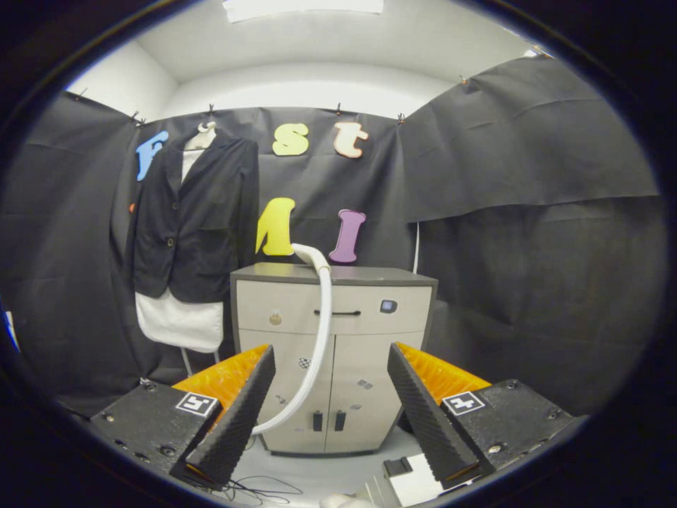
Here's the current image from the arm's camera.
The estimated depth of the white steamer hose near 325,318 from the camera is 423 mm.
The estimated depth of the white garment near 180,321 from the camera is 539 mm.
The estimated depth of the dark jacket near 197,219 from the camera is 568 mm.
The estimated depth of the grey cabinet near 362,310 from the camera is 542 mm.
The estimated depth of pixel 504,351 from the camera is 569 mm.
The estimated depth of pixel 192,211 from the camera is 568 mm.
